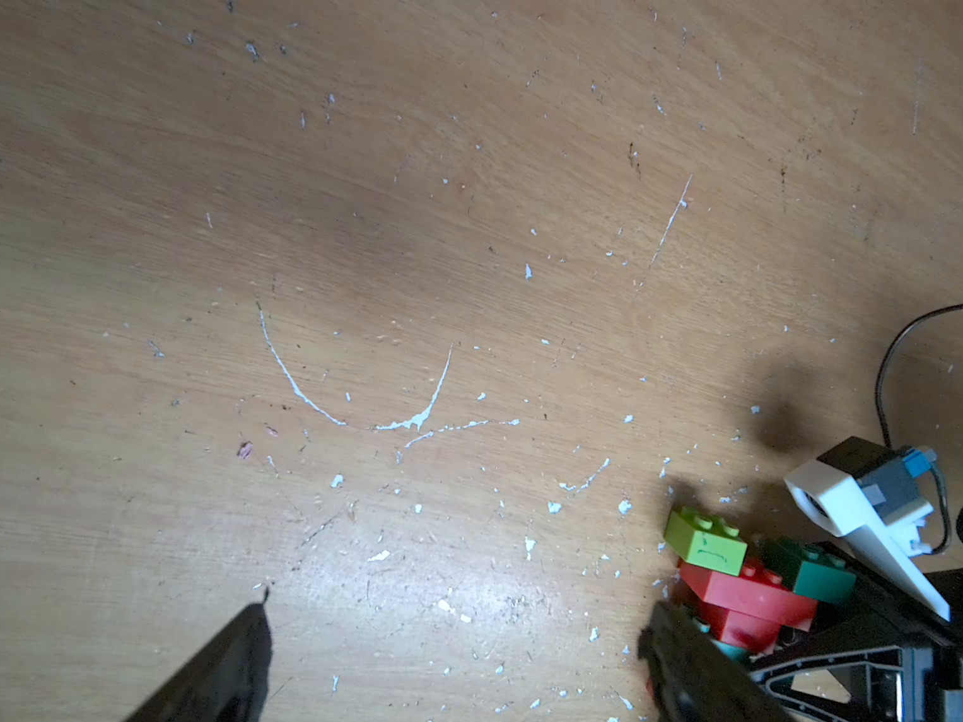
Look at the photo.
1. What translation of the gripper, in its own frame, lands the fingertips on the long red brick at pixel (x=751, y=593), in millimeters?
188 right, 137 down, 114 forward
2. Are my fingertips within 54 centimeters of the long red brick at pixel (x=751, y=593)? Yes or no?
Yes
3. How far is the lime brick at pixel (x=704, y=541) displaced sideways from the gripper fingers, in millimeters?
156 right
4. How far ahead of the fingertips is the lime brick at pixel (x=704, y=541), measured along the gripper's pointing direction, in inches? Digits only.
4.9
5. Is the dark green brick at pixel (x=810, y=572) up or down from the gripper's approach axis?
down
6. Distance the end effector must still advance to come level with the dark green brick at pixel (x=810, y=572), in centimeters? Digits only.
11.9
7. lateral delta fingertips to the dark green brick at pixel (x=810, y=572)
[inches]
8.8 right
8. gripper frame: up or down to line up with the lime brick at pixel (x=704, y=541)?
down
